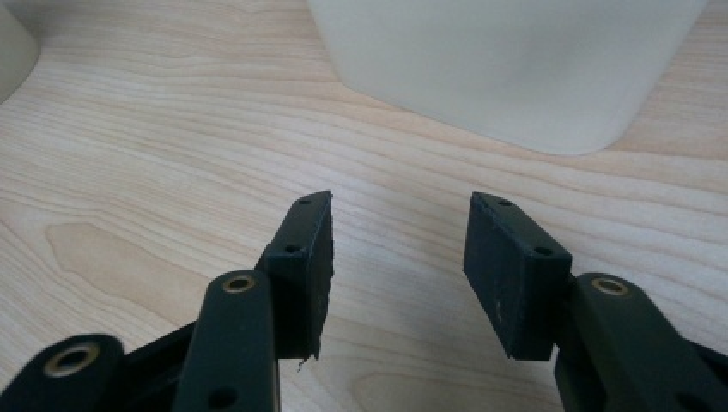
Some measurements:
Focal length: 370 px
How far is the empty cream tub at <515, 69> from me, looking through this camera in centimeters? 12.2
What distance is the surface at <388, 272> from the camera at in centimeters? 13.4
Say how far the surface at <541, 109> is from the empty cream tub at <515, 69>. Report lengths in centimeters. 1.8
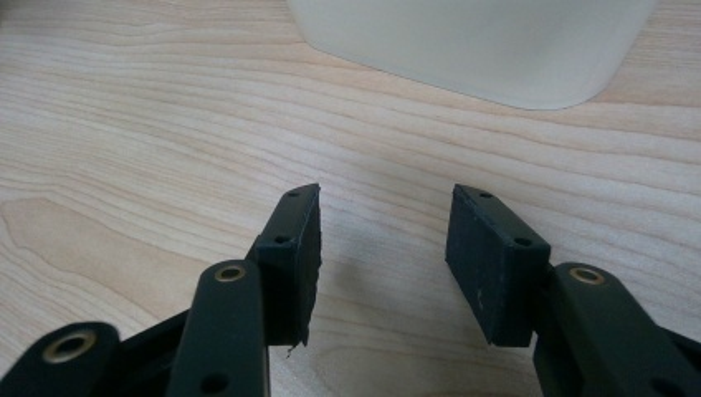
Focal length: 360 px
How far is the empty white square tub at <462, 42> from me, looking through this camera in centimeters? 12.0
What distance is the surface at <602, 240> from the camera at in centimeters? 10.2
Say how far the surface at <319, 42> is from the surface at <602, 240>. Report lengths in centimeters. 13.5
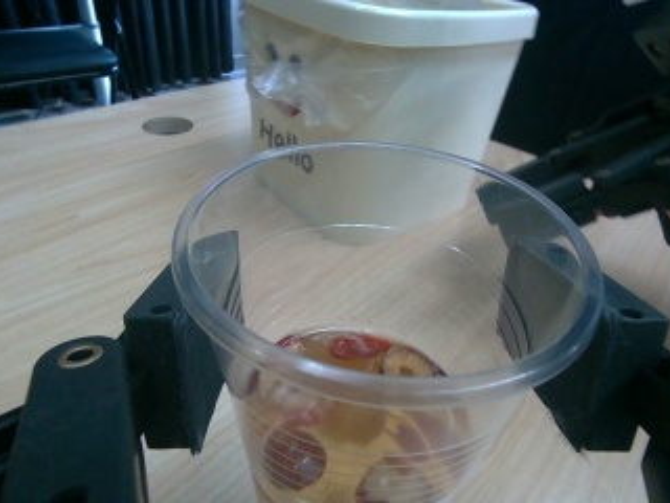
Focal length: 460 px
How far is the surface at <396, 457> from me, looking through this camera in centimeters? 7.3
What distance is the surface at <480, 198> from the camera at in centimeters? 12.4
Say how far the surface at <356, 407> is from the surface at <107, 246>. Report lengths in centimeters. 27.4
